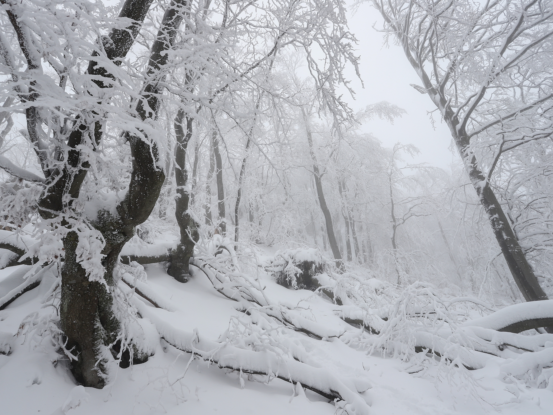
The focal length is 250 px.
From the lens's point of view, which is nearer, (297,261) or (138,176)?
(138,176)

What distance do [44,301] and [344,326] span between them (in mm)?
4763

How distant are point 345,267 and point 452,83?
6.19 metres

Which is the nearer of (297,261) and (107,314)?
(107,314)

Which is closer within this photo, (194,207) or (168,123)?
(168,123)

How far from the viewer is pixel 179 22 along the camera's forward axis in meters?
2.37

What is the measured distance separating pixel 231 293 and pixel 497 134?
6.26 m

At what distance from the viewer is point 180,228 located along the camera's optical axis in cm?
429

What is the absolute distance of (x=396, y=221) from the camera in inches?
645

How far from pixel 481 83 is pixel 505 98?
86.7 inches

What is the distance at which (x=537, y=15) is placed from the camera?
16.4ft

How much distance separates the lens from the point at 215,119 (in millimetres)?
3023

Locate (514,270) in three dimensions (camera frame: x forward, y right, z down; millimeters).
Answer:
(5415, 4963, 1318)

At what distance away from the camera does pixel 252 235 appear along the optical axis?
39.5 feet

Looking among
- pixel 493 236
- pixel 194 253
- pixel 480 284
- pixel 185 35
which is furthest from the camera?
pixel 480 284

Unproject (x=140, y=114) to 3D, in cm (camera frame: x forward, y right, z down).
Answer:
(212, -120, -82)

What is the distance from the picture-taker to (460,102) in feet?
23.9

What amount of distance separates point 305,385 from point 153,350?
166cm

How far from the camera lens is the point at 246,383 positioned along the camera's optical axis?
2684mm

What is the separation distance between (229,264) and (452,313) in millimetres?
4196

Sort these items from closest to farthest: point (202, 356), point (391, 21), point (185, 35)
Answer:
point (185, 35)
point (202, 356)
point (391, 21)

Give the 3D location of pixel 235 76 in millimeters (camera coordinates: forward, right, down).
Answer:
(2258, -384, -1204)

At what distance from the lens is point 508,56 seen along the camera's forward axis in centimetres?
560
